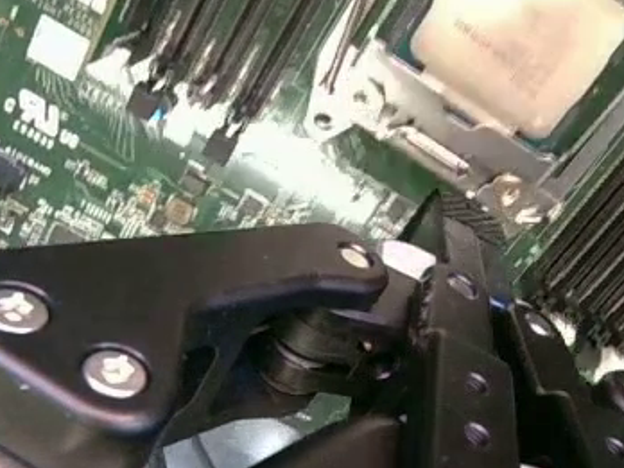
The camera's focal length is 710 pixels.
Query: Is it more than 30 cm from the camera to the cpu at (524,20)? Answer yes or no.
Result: no
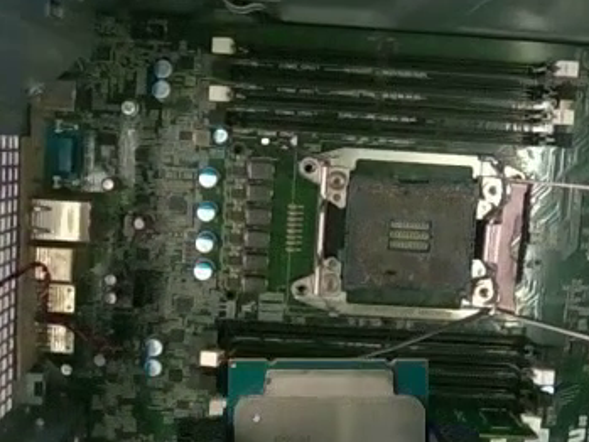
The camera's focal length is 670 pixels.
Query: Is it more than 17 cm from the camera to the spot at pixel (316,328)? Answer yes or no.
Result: yes
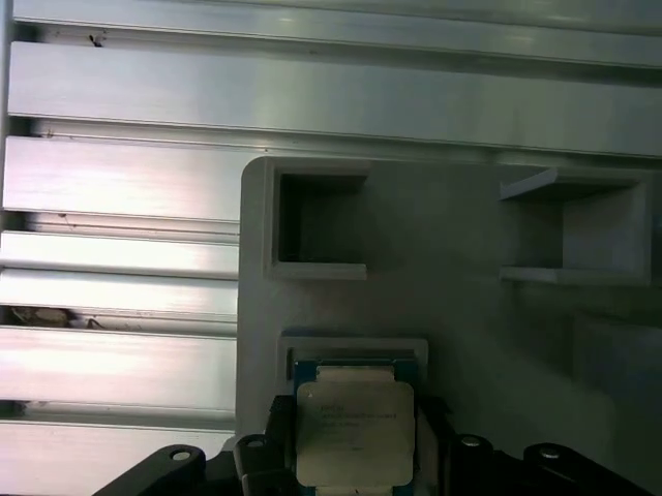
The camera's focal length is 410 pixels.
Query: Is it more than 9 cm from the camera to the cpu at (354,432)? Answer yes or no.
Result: yes
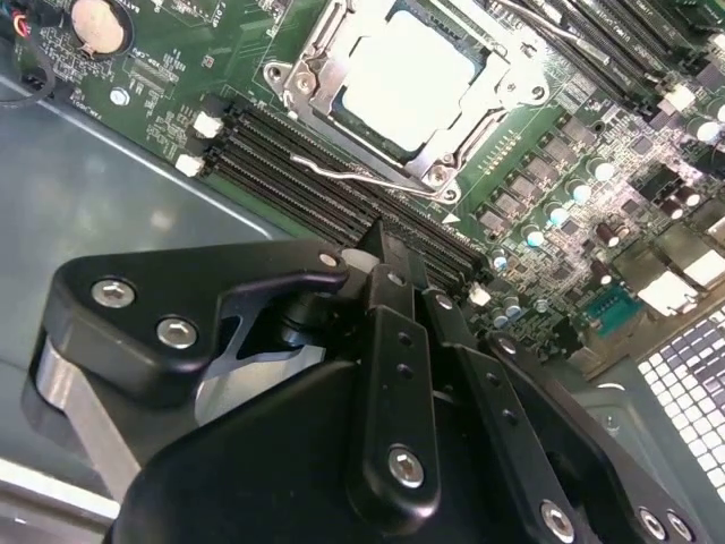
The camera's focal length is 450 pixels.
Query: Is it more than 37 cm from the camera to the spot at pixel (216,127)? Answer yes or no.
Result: no
